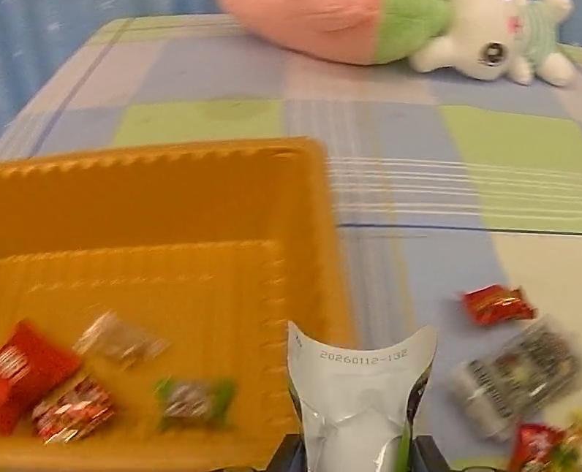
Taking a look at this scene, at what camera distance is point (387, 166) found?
17.12 inches

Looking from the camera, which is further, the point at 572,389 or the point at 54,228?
the point at 54,228

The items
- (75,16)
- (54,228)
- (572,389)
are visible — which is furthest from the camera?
(75,16)

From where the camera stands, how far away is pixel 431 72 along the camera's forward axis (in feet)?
1.86

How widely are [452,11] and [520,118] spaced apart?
0.437ft

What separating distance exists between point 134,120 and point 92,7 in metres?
0.40

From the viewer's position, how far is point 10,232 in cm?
35.5

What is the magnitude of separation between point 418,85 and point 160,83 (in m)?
0.27

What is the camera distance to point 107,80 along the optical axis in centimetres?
56.1

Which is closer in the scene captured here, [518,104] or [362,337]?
[362,337]

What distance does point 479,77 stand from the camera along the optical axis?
54.5 cm

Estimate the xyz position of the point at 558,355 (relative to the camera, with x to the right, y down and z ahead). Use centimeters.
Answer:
(14.9, 6.4, 27.4)

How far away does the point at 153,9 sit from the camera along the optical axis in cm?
74.7

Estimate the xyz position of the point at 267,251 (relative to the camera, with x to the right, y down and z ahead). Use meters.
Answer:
(-0.015, 0.010, 0.361)

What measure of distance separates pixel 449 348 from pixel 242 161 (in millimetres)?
171

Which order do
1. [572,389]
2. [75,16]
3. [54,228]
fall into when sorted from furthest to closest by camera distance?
[75,16] → [54,228] → [572,389]

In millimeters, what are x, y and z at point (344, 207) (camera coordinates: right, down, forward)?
(38, -21, 398)

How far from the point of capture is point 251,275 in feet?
1.14

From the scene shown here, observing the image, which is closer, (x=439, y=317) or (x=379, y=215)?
(x=439, y=317)

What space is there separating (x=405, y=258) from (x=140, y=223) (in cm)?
17.9

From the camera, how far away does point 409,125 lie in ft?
1.58

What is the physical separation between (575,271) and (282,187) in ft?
0.70

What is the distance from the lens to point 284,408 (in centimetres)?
27.7
